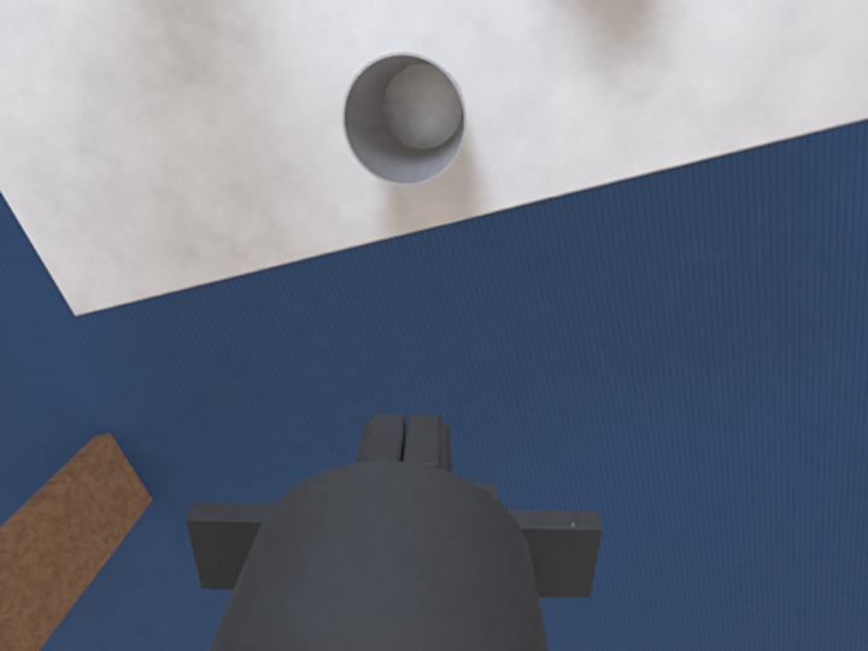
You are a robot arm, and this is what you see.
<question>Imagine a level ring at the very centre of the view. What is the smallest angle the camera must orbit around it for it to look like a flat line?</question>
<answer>About 64 deg.</answer>
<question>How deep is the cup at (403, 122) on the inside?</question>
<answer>About 0.115 m.</answer>
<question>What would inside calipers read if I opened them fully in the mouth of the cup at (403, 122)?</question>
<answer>About 0.076 m.</answer>
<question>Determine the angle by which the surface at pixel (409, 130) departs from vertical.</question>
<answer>About 90 deg.</answer>
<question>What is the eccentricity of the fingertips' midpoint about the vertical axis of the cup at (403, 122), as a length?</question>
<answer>About 0.079 m.</answer>
